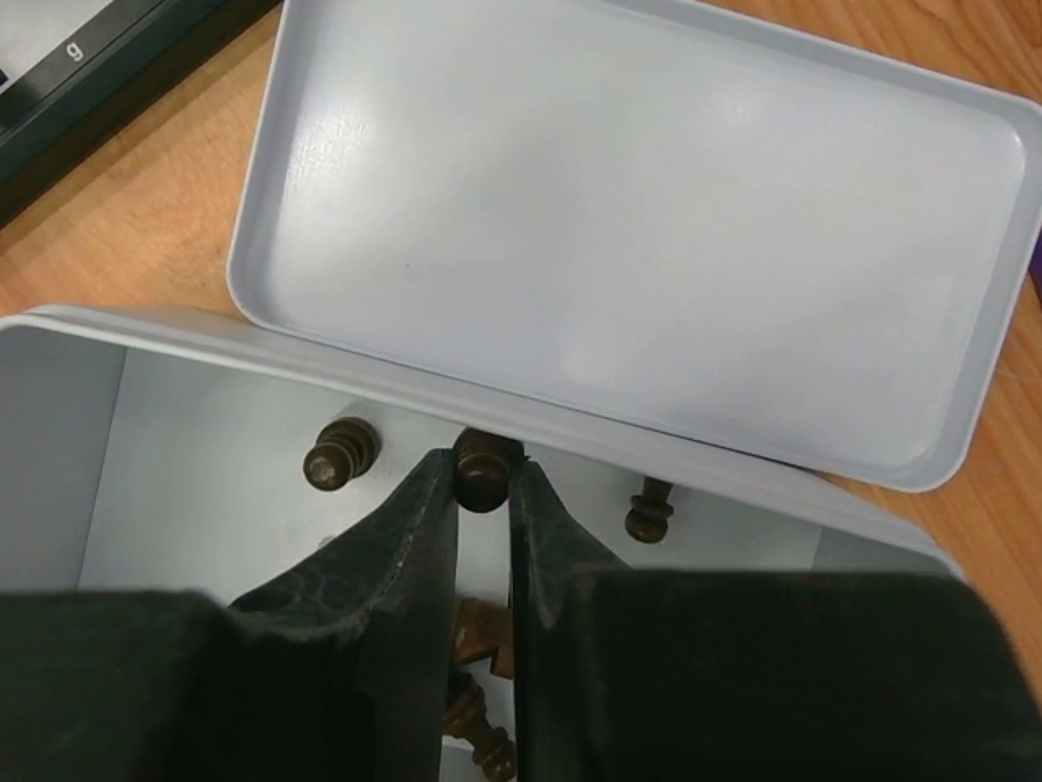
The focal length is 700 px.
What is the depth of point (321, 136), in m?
0.173
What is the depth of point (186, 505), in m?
0.184
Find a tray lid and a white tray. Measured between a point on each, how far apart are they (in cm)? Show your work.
Tray lid: pixel (643, 214), depth: about 17.8 cm
White tray: pixel (23, 442), depth: about 14.1 cm
Gap across the image: about 14.4 cm
Depth gap = 17.8 - 14.1 = 3.7 cm
Distance = sqrt(gap across the image^2 + depth gap^2) = sqrt(14.4^2 + 3.7^2) = 14.9 cm
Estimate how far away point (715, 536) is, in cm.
18.8
